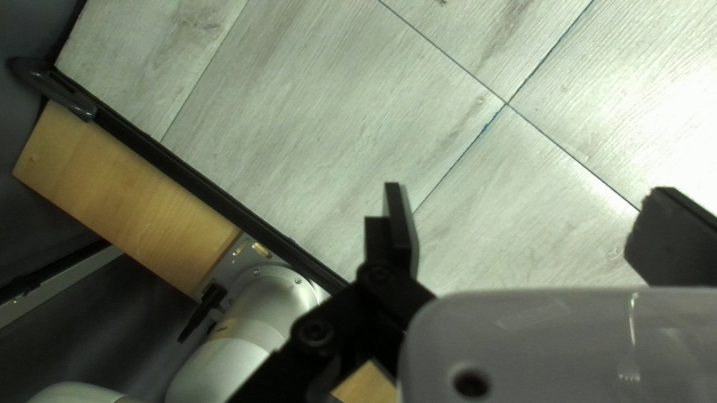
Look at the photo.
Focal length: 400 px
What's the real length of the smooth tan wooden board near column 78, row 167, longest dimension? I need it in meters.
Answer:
Roughly 0.284 m at its longest.
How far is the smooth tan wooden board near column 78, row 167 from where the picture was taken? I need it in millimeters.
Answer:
521 mm.
